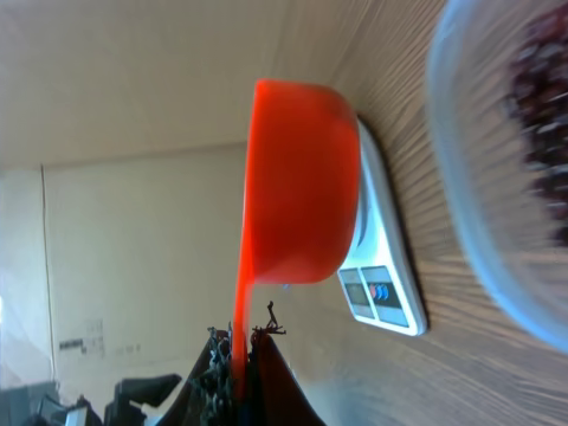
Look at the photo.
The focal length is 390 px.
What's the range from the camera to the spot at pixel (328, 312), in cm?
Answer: 63.5 centimeters
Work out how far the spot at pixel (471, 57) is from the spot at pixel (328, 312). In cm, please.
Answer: 54.3 centimeters
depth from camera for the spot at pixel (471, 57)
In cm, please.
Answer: 13.7 centimeters
